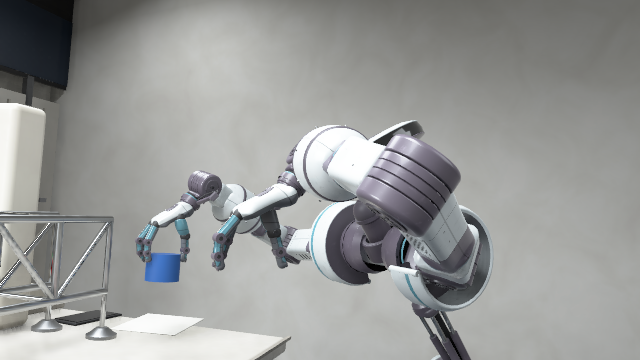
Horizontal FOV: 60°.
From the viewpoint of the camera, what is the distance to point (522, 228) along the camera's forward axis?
3.310 m

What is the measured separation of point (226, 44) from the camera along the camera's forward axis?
3.923 meters

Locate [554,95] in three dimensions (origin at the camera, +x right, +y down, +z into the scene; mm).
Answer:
(1415, -510, 3314)

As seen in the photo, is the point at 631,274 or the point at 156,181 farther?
the point at 156,181

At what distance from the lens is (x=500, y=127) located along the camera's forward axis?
3384 millimetres

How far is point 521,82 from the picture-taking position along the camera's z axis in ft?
11.055

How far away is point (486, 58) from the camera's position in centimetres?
343.5

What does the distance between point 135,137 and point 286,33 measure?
4.461ft

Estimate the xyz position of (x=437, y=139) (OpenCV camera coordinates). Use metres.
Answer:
(0.745, -0.257, 3.481)

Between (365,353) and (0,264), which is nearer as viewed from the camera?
(0,264)

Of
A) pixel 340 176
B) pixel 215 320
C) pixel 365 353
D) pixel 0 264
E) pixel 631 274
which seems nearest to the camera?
pixel 340 176

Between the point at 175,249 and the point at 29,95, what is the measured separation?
1511mm

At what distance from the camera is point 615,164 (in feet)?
10.494

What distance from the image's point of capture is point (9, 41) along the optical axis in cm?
372.1

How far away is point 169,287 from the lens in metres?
3.909

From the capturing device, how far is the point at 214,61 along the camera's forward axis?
12.925 ft

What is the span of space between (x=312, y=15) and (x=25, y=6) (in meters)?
2.010

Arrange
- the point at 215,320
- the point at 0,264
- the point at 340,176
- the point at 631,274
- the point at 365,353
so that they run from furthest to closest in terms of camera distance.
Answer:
1. the point at 215,320
2. the point at 365,353
3. the point at 631,274
4. the point at 0,264
5. the point at 340,176

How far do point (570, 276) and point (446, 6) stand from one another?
1.829 m

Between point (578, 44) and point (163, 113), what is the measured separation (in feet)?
9.228

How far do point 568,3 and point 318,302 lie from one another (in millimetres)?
2429

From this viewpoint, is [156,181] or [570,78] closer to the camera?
[570,78]

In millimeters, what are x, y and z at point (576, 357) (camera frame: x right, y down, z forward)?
(1487, 1029, 3183)
